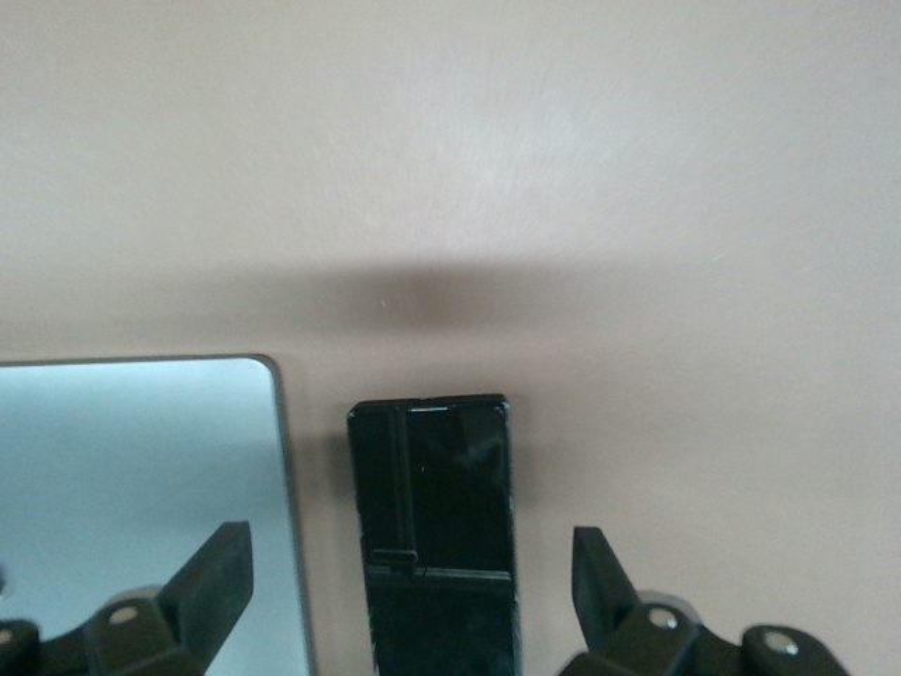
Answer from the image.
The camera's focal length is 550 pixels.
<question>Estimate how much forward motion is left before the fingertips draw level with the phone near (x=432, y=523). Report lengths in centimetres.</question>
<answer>Around 7.5 centimetres to go.</answer>
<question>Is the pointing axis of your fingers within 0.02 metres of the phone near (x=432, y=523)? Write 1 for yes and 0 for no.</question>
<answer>0</answer>
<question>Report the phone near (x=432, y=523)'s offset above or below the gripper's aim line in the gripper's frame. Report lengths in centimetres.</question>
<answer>Go 3.0 centimetres down.</answer>
